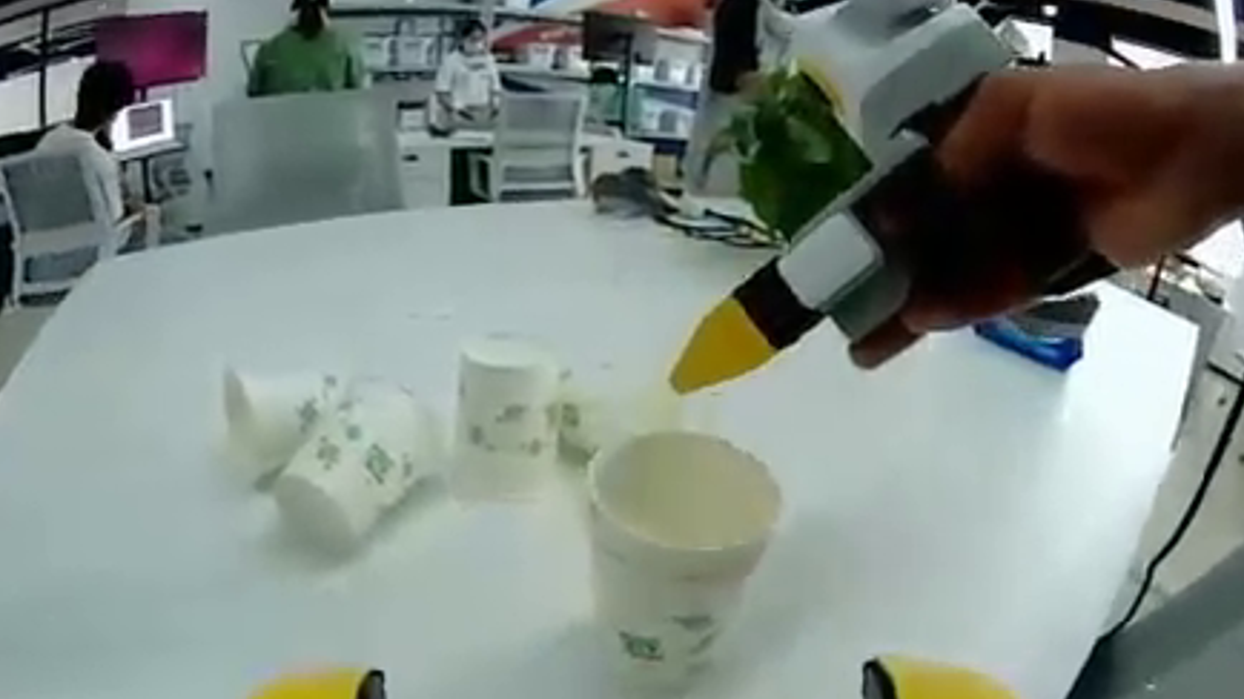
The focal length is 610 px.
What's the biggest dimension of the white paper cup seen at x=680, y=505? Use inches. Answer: 3.4in.
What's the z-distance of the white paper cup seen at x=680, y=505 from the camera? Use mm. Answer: 245mm.
